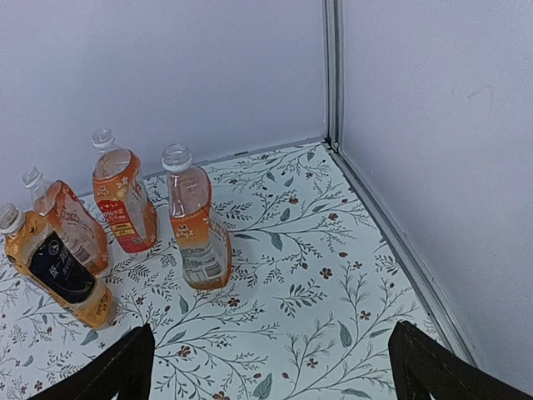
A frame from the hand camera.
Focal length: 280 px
1. alignment move for the white cap near 176,160?
Move the gripper 9.0 cm left and 0.7 cm up.
2. Estimate the camera's range to the white cap near 176,160.
26.8 cm.
3. What forward distance along the tool axis separates the fingertips from the bottle near 202,237?
About 17.3 cm.
